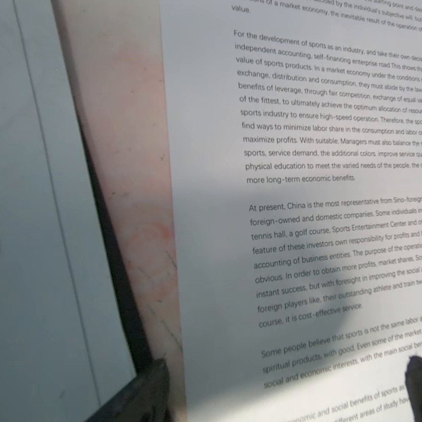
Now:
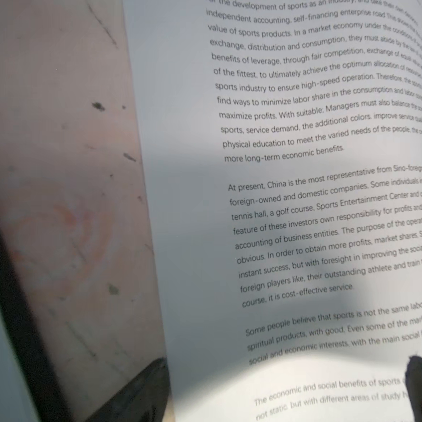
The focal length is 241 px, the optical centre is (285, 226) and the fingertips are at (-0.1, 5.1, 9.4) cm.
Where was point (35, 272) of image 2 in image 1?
[141, 278]
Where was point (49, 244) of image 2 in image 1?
[151, 255]
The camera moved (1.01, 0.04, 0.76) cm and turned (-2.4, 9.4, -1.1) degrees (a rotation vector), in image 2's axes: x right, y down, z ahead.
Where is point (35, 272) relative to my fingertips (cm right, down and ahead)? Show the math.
In image 1: (141, 278)
Lens distortion: small
With the camera's turn undone = (141, 278) rotated by (2.4, -9.4, 1.1) degrees = (81, 270)
Parallax in x = 81 − 35 = 46 px
Pixels from centre = 81 − 285 = -204 px
Depth = (focal length × move right − pixels from centre × move ahead) ÷ parallax = (241 × 1.01 − (-204) × 0.76) ÷ 46 = (243.41 − (-155.04)) ÷ 46 = 398.45 ÷ 46 = 8.7 cm
Right of the camera ≈ -9.1 cm
Down from the camera ≈ 1.5 cm
From the fingertips = (right, down, depth) − fingertips = (-9.1, 1.5, 8.7) − (-0.1, 5.1, 9.4) = (-9.0, -3.6, -0.7) cm
Would the fingertips close on that exact spot? no
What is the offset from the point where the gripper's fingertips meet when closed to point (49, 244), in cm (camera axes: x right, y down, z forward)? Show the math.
In image 1: (151, 255)
Lens distortion: small
With the camera's turn undone = (151, 255) rotated by (2.4, -9.4, 1.1) degrees = (94, 244)
Parallax in x = 94 − 49 = 45 px
Pixels from centre = 94 − 285 = -191 px
Depth = (focal length × move right − pixels from centre × move ahead) ÷ parallax = (241 × 1.01 − (-191) × 0.76) ÷ 45 = (243.41 − (-145.16)) ÷ 45 = 388.57 ÷ 45 = 8.6 cm
Right of the camera = (x − centre x) × depth ÷ focal length = (49 − 285) × 8.6 ÷ 241 = -8.4 cm
Down from the camera = (y − centre y) × depth ÷ focal length = (244 − 226) × 8.6 ÷ 241 = 0.6 cm
From the fingertips = (right, down, depth) − fingertips = (-8.4, 0.6, 8.6) − (-0.1, 5.1, 9.4) = (-8.3, -4.5, -0.8) cm
Would the fingertips close on that exact spot? no
